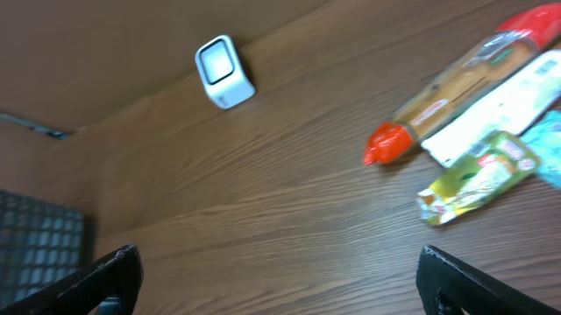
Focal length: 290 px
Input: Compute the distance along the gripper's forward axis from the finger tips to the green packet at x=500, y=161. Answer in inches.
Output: It's 8.5 inches.
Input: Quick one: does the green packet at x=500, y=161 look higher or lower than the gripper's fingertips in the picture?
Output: In the picture, the green packet at x=500, y=161 appears higher than the gripper's fingertips.
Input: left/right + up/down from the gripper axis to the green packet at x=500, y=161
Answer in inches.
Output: Go 9.8 inches to the right and 2.6 inches down.
